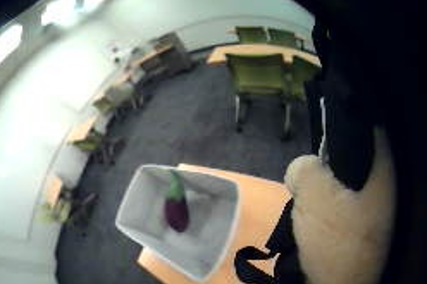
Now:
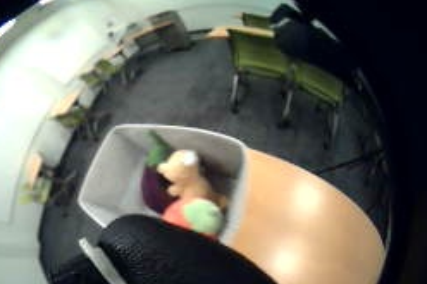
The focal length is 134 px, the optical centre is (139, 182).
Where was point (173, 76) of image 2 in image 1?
[179, 100]
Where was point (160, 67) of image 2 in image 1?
[167, 92]
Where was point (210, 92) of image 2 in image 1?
[216, 113]
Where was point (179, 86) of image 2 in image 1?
[187, 110]
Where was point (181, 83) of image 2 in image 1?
[188, 106]
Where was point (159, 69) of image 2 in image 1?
[166, 94]
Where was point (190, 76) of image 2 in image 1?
[195, 99]
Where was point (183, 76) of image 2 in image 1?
[189, 99]
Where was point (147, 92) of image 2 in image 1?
[157, 117]
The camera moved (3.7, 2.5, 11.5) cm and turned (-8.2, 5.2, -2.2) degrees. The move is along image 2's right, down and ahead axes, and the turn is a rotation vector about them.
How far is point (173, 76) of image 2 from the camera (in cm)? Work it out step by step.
Match in image 1: (179, 100)
Lens distortion: too large to triangulate
Depth ≈ 162.7 cm
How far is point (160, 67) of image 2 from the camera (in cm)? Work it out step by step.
Match in image 1: (167, 92)
Lens distortion: too large to triangulate
Depth ≈ 183.8 cm
